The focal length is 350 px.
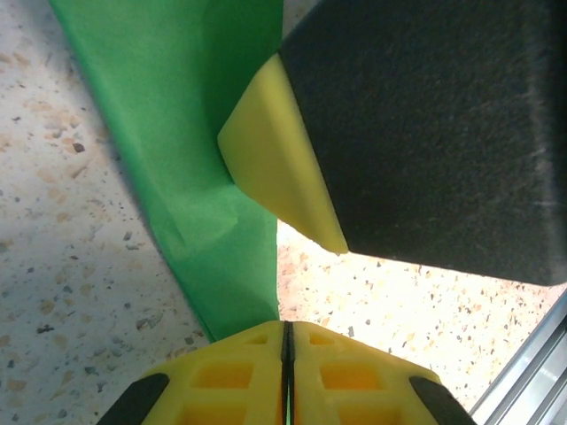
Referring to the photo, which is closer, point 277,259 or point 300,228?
point 300,228

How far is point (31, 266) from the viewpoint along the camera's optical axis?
0.073m

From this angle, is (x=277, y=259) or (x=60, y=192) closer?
(x=60, y=192)

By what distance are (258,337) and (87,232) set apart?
0.045 metres

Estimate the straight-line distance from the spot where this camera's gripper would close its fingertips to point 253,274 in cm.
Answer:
1.9

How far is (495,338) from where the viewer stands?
154mm

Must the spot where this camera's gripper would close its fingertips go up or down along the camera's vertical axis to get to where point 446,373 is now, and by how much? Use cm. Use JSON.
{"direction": "down", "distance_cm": 3.2}

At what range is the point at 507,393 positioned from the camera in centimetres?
16.3

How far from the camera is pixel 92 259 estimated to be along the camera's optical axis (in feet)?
0.255

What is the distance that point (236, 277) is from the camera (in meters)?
0.092

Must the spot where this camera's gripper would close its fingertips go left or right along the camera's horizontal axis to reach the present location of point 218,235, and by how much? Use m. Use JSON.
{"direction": "left", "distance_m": 0.018}

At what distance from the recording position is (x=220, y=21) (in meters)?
0.085

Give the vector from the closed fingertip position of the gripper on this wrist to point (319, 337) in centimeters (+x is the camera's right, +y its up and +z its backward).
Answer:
(0.7, 0.5, 1.4)

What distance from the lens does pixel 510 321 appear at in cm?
15.8

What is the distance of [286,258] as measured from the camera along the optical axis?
10.1cm

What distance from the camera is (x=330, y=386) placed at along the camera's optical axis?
7.0 cm

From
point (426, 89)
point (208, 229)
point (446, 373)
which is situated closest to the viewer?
point (426, 89)

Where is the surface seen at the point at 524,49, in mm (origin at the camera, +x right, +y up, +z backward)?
(26, 18, -37)

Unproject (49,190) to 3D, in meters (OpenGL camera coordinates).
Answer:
(-0.050, 0.005, -0.073)

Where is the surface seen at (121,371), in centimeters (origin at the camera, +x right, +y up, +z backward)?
(-3.9, -3.9, -8.3)

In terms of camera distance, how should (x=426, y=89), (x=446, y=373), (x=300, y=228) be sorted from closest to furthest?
(x=426, y=89)
(x=300, y=228)
(x=446, y=373)

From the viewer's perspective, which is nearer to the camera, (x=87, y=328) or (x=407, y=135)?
(x=407, y=135)

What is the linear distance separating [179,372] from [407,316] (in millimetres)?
90

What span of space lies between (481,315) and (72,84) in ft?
0.545

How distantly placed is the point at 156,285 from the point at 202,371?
1.05 inches

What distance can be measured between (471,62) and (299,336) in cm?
6.3
